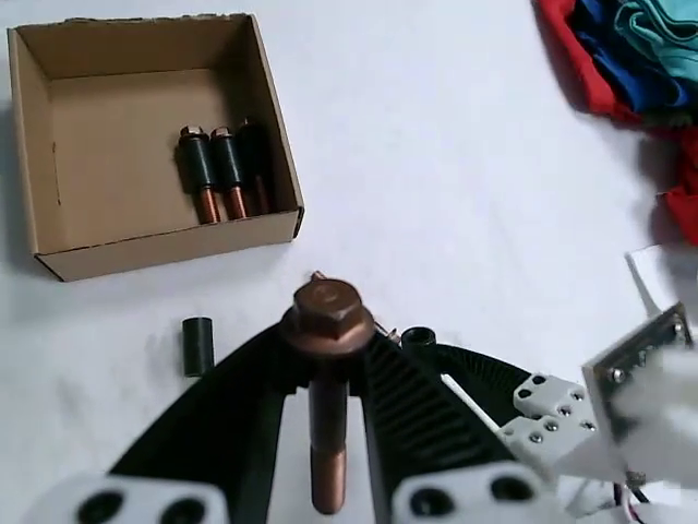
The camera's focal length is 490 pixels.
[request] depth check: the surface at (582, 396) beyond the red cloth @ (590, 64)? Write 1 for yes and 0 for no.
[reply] 0
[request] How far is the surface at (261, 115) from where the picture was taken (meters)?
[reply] 0.358 m
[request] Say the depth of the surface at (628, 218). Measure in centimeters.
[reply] 41.3 cm
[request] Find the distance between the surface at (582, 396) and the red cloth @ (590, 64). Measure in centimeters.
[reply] 34.9 cm
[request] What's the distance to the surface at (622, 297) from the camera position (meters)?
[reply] 0.385 m
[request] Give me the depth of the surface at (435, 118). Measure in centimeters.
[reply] 41.0 cm
